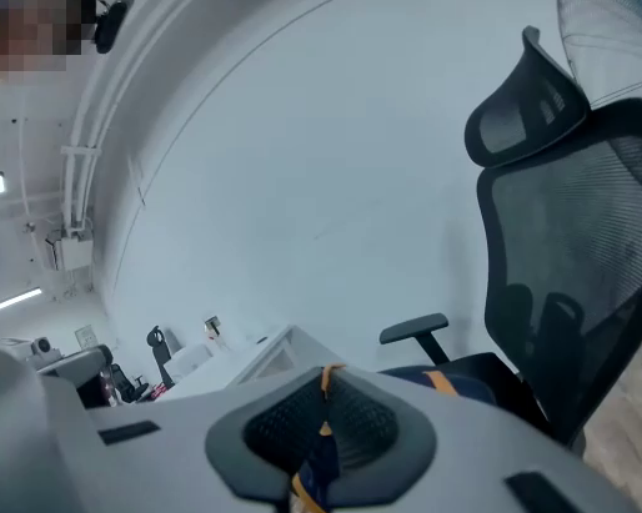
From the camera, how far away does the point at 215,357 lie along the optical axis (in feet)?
3.144

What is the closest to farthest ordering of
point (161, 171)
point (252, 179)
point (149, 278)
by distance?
1. point (252, 179)
2. point (161, 171)
3. point (149, 278)

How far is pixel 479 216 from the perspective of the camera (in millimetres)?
577

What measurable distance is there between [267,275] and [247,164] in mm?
553

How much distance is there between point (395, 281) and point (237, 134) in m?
1.024

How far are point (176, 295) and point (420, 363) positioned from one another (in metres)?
1.692

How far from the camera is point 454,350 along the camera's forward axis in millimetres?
667

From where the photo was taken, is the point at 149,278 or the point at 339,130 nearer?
the point at 339,130

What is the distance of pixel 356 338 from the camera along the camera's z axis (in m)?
0.810

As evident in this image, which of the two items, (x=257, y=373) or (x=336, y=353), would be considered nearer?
(x=257, y=373)

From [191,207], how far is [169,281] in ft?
2.255

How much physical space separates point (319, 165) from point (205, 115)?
2.723ft

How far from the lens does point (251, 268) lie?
3.052 ft

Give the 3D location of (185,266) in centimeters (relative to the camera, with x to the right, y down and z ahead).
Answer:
(-93.0, 5.5, 112.8)

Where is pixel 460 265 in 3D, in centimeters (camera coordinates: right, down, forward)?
(53.6, 2.6, 62.5)

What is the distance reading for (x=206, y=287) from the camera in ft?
3.559

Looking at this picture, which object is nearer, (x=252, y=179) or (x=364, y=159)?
(x=364, y=159)

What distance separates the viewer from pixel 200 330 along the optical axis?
3.982 feet

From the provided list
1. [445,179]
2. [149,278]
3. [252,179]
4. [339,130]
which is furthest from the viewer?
[149,278]

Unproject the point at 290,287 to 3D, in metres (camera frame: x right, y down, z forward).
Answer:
(-0.146, 0.147, 0.875)

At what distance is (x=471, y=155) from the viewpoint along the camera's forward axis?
0.380 m

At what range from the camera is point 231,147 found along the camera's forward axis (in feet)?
2.789

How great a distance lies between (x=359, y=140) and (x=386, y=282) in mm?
576
